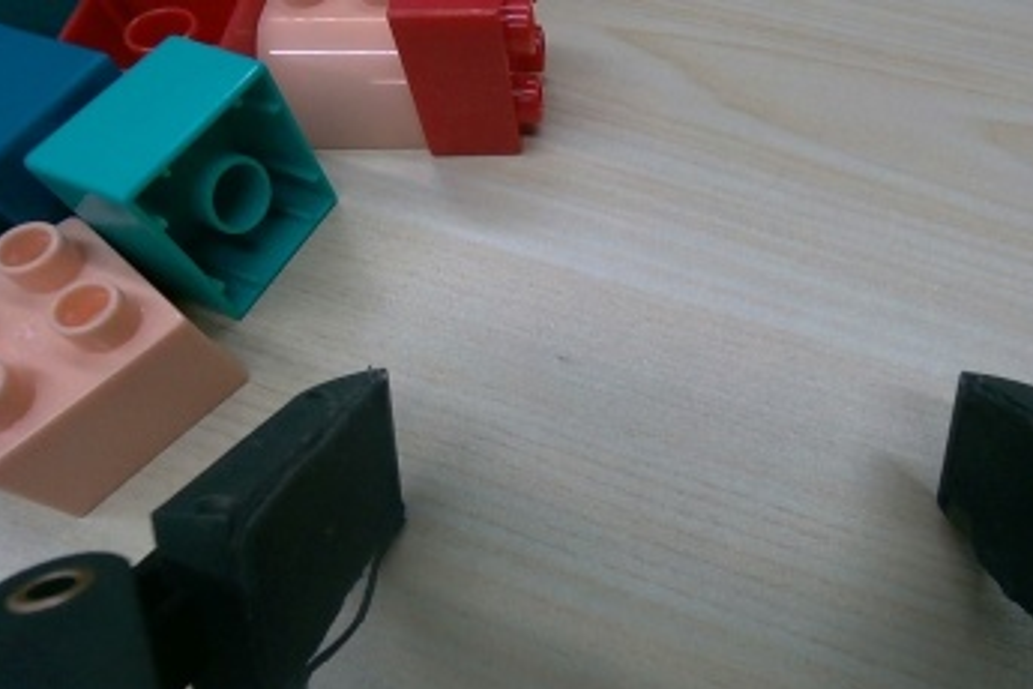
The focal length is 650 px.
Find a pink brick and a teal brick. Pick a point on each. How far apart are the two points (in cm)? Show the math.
Pink brick: at (70, 360), depth ≈ 9.2 cm
Teal brick: at (190, 172), depth ≈ 10.2 cm
Gap in the image plane ≈ 3.1 cm
Depth gap = 10.2 − 9.2 = 1.0 cm
Distance = √(gap in the image plane² + depth gap²) = √(3.1² + 1.0²) = 3.3 cm
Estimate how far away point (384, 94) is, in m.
0.128
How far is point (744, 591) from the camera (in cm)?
9.5
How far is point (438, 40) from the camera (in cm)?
11.3
